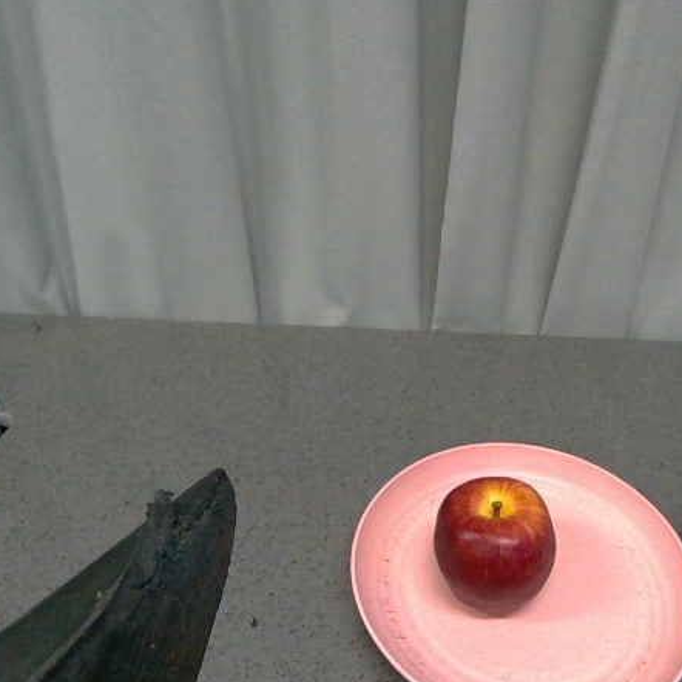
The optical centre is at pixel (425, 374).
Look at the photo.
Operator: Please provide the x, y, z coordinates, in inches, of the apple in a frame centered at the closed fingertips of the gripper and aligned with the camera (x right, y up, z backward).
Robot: (1.2, -3.0, -10.4)
